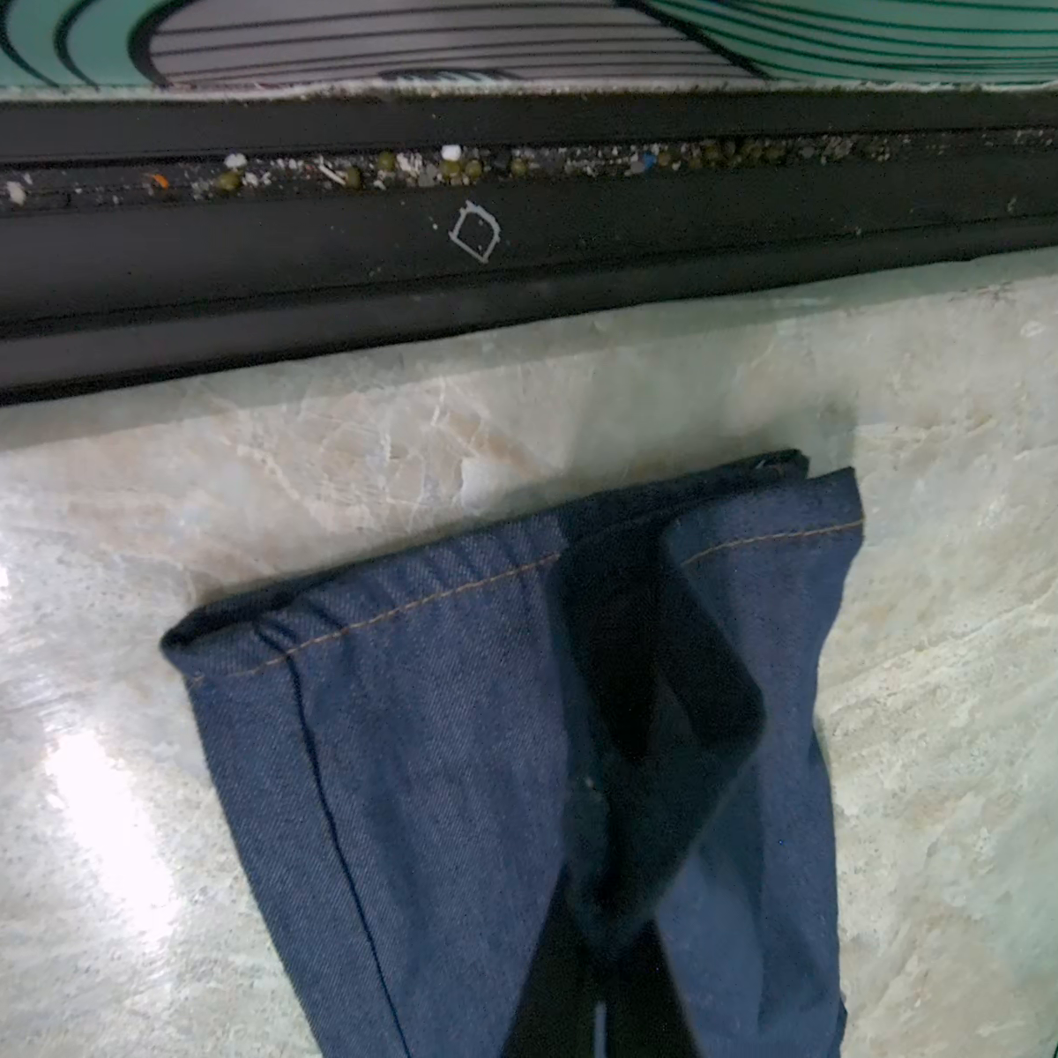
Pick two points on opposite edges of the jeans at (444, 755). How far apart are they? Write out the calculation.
True size ~ 18.9 cm
Edges: (206, 755), (821, 755)
Apparent size = 821 - 206 = 615 px
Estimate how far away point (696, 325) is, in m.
0.148
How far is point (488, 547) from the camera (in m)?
0.140
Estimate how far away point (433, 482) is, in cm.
13.4
